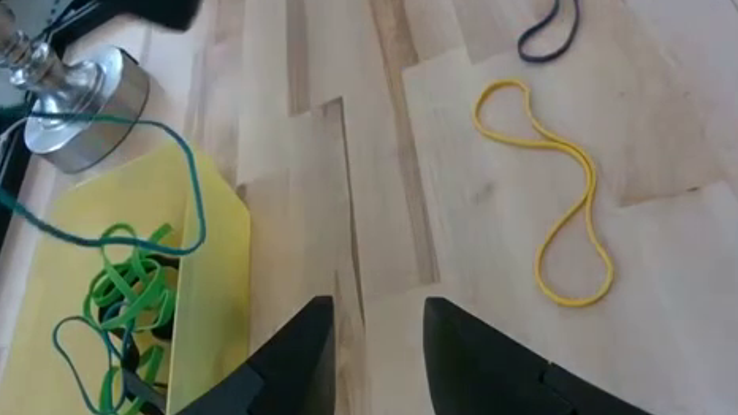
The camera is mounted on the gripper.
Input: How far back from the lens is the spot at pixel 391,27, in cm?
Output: 37.3
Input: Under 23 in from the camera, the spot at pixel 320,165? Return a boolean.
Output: true
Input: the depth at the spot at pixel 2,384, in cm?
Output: 26.8
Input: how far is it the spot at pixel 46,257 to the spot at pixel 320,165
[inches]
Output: 7.4
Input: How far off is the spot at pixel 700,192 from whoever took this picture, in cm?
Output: 23.3
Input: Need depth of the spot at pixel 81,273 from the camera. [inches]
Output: 13.0
